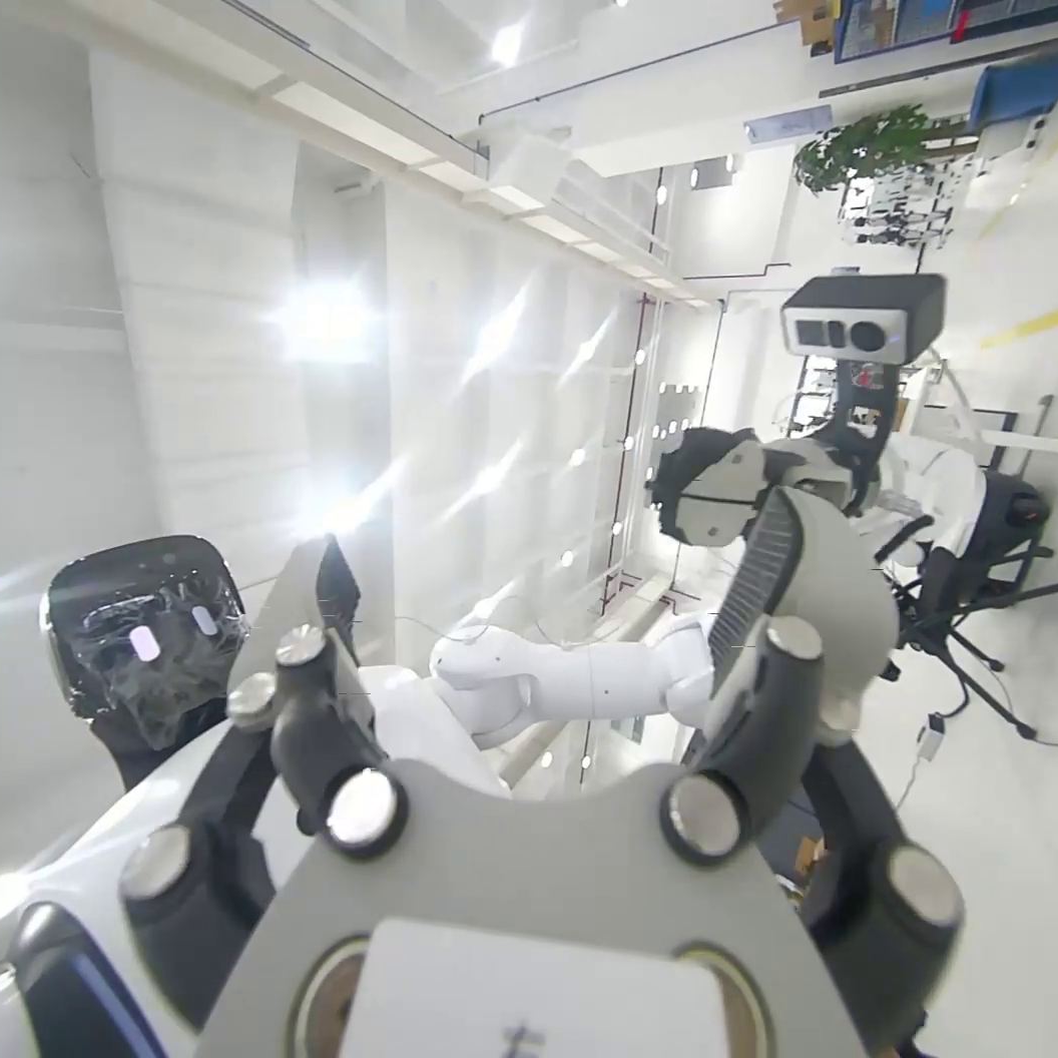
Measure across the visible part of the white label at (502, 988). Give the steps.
Real span ~ 3.5 cm
Edges: (359, 988), (718, 988)
Apparent span = 718 - 359 = 359 px
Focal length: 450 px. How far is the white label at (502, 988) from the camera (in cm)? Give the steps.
Distance from the camera = focal length * real span / apparent span = 450 * 3.5 / 359 = 4.4 cm
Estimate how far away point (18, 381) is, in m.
3.09
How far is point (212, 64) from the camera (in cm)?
301.2
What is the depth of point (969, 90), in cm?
348.8
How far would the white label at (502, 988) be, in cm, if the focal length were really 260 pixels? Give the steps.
Distance from the camera = focal length * real span / apparent span = 260 * 3.5 / 359 = 2.5 cm
